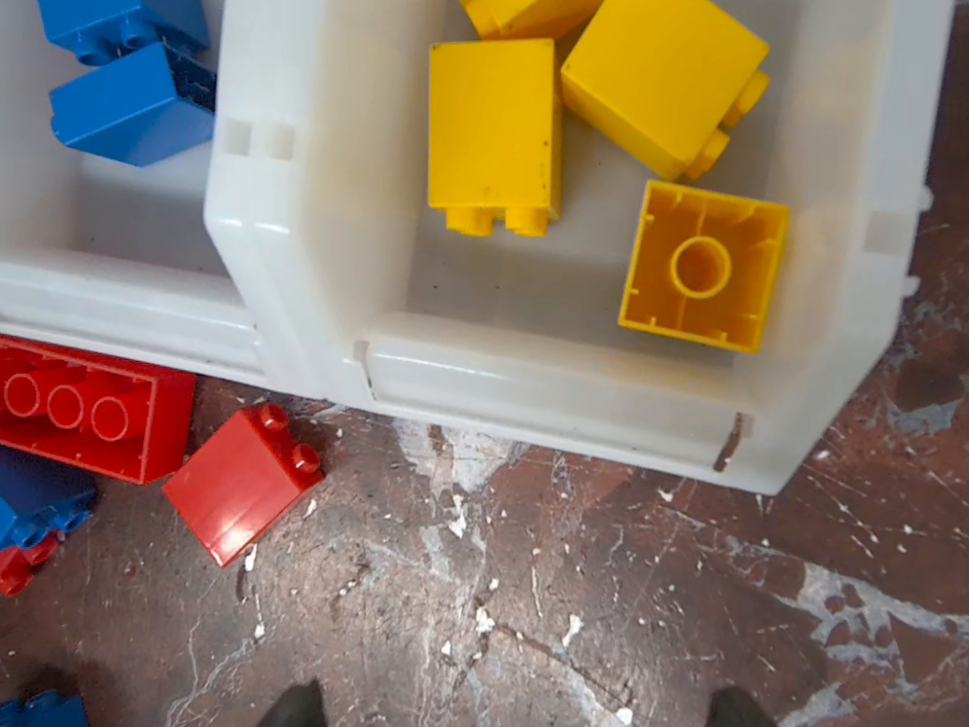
- is the claw on the left of the yellow brick at (x=663, y=79)?
- yes
- Horizontal direction for moving the red lego at (x=92, y=412) to the yellow brick at (x=663, y=79)? (left/right)
- right
- If the red lego at (x=92, y=412) were slid to the yellow brick at (x=663, y=79), which way would it move in the image, down or up?
- up
